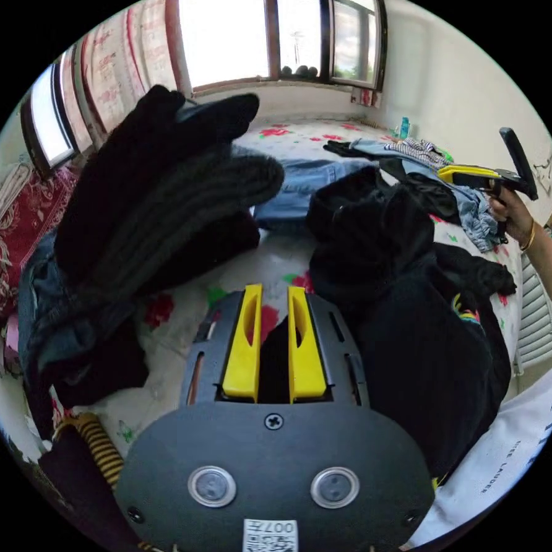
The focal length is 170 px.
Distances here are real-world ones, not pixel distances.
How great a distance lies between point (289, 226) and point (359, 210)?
14.1 cm

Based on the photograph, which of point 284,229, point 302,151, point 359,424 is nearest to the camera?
point 359,424

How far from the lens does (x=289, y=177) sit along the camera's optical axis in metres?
0.36

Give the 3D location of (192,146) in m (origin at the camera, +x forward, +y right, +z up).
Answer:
(0.162, -0.099, 0.156)

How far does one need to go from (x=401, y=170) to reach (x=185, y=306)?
35.07 inches

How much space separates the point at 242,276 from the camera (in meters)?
0.33

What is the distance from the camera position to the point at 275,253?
0.35m

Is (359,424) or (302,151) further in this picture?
(302,151)

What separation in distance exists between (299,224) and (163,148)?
26.3 centimetres

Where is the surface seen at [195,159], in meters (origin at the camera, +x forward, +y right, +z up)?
(0.172, -0.097, 0.142)

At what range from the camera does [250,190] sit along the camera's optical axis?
0.706 feet

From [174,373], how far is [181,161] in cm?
31.1

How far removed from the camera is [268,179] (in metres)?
0.22

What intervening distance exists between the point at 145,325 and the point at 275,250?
0.31 meters

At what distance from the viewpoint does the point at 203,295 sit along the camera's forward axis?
310 mm

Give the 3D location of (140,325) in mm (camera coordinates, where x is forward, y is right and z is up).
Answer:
(279, -274, -95)

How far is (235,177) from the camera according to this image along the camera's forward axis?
199 millimetres

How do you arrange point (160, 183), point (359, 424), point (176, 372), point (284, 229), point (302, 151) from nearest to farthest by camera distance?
point (359, 424), point (160, 183), point (176, 372), point (284, 229), point (302, 151)

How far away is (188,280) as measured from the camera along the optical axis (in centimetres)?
32.4

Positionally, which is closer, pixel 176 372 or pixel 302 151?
pixel 176 372

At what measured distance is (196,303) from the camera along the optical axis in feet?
0.99

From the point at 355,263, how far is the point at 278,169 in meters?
0.19

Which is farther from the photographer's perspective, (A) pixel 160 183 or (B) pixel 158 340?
(B) pixel 158 340
